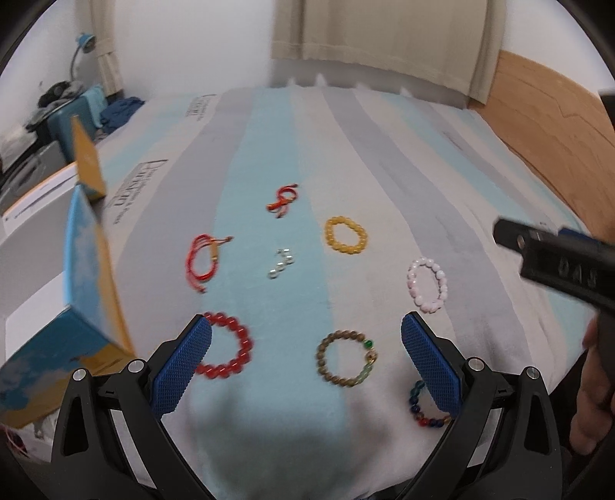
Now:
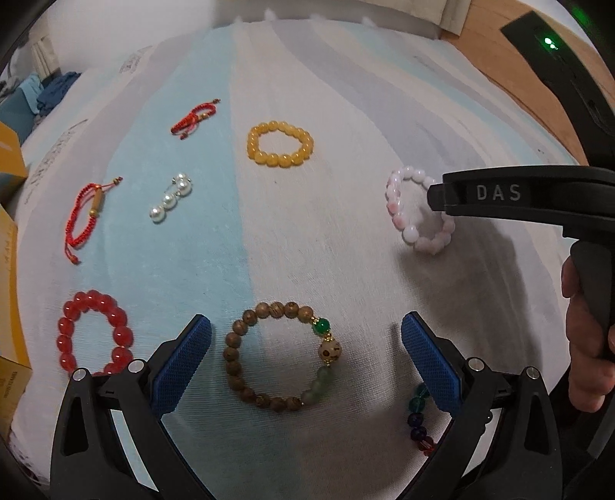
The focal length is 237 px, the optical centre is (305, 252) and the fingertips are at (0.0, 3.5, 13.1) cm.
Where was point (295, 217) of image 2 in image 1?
[356, 286]
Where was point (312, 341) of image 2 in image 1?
[362, 351]
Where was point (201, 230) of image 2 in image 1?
[302, 287]
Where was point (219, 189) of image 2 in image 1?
[311, 263]
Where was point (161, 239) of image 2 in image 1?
[274, 288]
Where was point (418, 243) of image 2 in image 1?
[423, 305]
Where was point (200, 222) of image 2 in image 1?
[301, 282]
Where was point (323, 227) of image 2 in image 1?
[371, 292]
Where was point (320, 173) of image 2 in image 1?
[370, 259]
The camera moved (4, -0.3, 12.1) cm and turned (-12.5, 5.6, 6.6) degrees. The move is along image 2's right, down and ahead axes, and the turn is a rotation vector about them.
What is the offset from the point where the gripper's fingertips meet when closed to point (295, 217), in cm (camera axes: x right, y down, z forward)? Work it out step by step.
In image 1: (356, 286)
Lens distortion: too large to triangulate
Estimated depth ≈ 15.5 cm
Right of the camera = (x − centre x) × depth ÷ focal length = (295 − 305) × 15.5 ÷ 237 = -0.7 cm
Down from the camera = (y − centre y) × depth ÷ focal length = (217 − 252) × 15.5 ÷ 237 = -2.3 cm
Offset = (right, down, depth) − fingertips = (-0.7, -2.3, 15.5) − (0.0, 3.5, 13.1) = (-0.7, -5.8, 2.4) cm
Would the fingertips close on that exact spot? no
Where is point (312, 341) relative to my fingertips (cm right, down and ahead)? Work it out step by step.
In image 1: (362, 351)
Lens distortion: too large to triangulate
Estimated depth ≈ 11.9 cm
Right of the camera ≈ 0.3 cm
Down from the camera ≈ 4.7 cm
Offset = (right, down, depth) − fingertips = (0.3, 4.7, 11.9) − (0.0, 3.5, 13.1) = (0.3, 1.2, -1.2) cm
Would the fingertips close on that exact spot? yes
